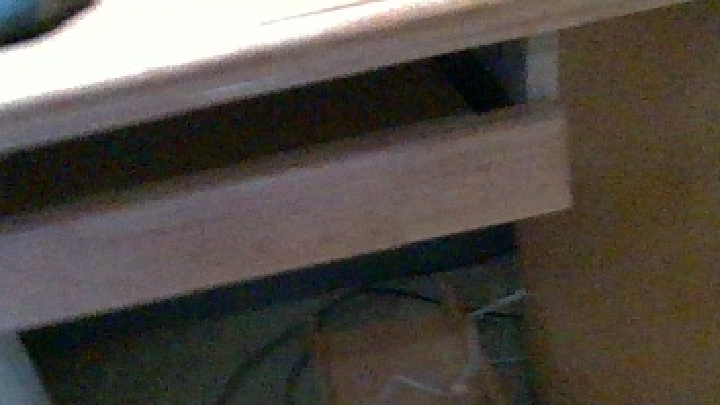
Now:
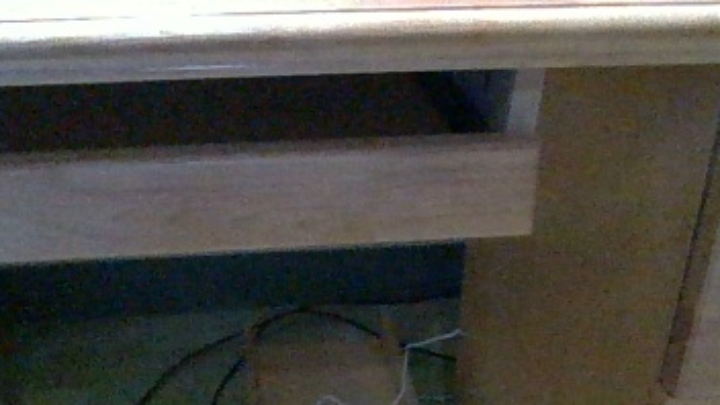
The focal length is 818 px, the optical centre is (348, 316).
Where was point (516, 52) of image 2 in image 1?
[522, 19]
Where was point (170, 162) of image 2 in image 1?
[180, 198]
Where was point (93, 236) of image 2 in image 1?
[117, 285]
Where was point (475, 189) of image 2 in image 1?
[503, 170]
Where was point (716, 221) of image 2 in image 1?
out of view
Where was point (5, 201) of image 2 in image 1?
[23, 266]
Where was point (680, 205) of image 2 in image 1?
out of view
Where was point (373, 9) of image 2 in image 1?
[363, 0]
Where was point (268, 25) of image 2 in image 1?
[256, 39]
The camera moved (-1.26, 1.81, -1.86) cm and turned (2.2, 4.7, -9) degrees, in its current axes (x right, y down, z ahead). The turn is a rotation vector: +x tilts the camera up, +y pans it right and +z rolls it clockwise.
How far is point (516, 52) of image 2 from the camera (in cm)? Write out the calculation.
Same point in image 1: (522, 19)
Lens distortion: small
With the camera's turn undone = (522, 19) rotated by (-2.2, -4.7, 9) degrees = (492, 83)
Disparity in y = 83 - 52 = 31 px
Pixels from centre = 83 - 316 = -233 px
Depth = (focal length * move down - pixels from centre * move ahead) / disparity = (818 * 1.81 - (-233) * (-1.86)) / 31 = (1480.58 - 433.38) / 31 = 1047.2 / 31 = 33.8 cm
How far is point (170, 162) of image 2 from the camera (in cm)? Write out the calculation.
Same point in image 1: (180, 198)
Lens distortion: small
With the camera's turn undone = (180, 198) rotated by (-2.2, -4.7, 9) degrees = (129, 197)
Disparity in x = 129 - 170 = -41 px
Pixels from centre = 129 - 348 = -219 px
Depth = (focal length * move right - pixels from centre * move ahead) / disparity = (818 * (-1.26) - (-219) * (-1.86)) / (-41) = (-1030.68 - 407.34) / (-41) = -1438.02 / (-41) = 35.1 cm
